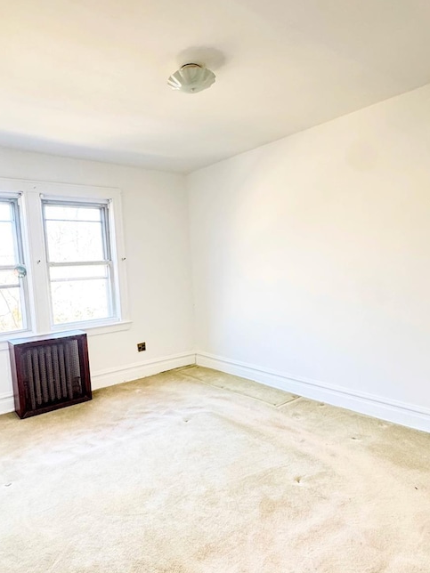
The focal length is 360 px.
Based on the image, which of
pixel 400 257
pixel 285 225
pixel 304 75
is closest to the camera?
pixel 304 75

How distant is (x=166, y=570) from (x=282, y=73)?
2.62 m

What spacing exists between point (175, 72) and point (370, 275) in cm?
196

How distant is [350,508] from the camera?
5.94 feet

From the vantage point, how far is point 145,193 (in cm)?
416

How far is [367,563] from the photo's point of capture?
148cm

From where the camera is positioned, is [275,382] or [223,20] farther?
[275,382]

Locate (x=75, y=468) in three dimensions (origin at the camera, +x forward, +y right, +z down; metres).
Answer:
(2.28, -0.91, 1.18)

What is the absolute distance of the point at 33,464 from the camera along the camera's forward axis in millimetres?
2342

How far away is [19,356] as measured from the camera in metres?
3.04

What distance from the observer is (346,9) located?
1.68 metres

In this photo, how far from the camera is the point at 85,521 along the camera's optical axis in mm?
1782

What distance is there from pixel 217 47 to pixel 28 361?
2.77 metres

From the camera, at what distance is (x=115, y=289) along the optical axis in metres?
3.97

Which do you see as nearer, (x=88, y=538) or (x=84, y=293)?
(x=88, y=538)

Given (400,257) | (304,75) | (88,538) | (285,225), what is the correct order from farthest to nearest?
(285,225) > (400,257) > (304,75) > (88,538)

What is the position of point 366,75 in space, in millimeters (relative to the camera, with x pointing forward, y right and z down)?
(2278, 919, -1283)

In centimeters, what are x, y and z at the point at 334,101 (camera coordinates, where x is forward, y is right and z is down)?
(264, 84, -130)

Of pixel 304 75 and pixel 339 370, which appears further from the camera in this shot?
pixel 339 370

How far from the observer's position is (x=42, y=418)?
10.0ft

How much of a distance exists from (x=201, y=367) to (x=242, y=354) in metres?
0.69

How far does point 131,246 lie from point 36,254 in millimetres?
1014

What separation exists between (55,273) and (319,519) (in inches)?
121
